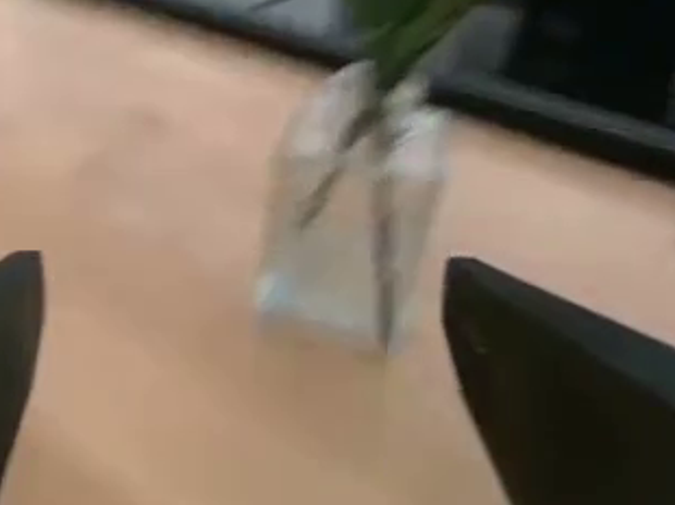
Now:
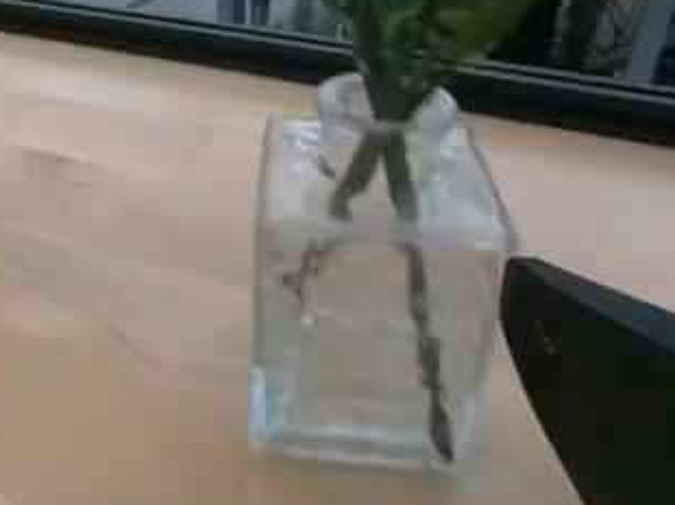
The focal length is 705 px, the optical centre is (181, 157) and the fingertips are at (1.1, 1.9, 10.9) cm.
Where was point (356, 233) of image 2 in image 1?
[341, 173]
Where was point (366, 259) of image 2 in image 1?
[345, 185]
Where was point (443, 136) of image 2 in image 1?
[415, 110]
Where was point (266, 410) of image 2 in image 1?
[267, 292]
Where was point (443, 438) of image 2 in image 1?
[384, 329]
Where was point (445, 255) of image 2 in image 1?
[397, 190]
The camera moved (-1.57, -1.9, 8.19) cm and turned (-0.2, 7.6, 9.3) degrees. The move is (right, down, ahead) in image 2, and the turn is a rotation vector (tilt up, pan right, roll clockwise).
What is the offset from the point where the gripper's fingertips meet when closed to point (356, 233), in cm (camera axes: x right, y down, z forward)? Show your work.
In image 1: (341, 173)
Lens distortion: small
With the camera's turn undone = (341, 173) rotated by (0.2, -7.6, -9.3) degrees = (246, 152)
Shift in x = 246 − 356 = -110 px
Pixels from centre = 246 − 181 = 65 px
Depth = (focal length × move right − pixels from centre × move ahead) / shift = (705 × (-1.57) − 65 × 8.19) / (-110) = (-1106.85 − 532.35) / (-110) = -1639.2 / (-110) = 14.9 cm
Right of the camera = (x − centre x) × depth / focal length = (356 − 181) × 14.9 / 705 = 3.7 cm
Down from the camera = (y − centre y) × depth / focal length = (233 − 157) × 14.9 / 705 = 1.6 cm
Offset = (right, down, depth) − fingertips = (3.7, 1.6, 14.9) − (1.1, 1.9, 10.9) = (2.6, -0.3, 4.0) cm
Between the fingers? no
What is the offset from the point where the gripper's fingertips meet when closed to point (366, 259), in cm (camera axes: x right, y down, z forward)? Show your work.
In image 1: (345, 185)
Lens distortion: small
With the camera's turn undone = (345, 185) rotated by (0.2, -7.6, -9.3) degrees = (251, 163)
Shift in x = 251 − 366 = -115 px
Pixels from centre = 251 − 181 = 70 px
Depth = (focal length × move right − pixels from centre × move ahead) / shift = (705 × (-1.57) − 70 × 8.19) / (-115) = (-1106.85 − 573.3) / (-115) = -1680.15 / (-115) = 14.6 cm
Right of the camera = (x − centre x) × depth / focal length = (366 − 181) × 14.6 / 705 = 3.8 cm
Down from the camera = (y − centre y) × depth / focal length = (259 − 157) × 14.6 / 705 = 2.1 cm
Offset = (right, down, depth) − fingertips = (3.8, 2.1, 14.6) − (1.1, 1.9, 10.9) = (2.7, 0.2, 3.7) cm
Between the fingers? no
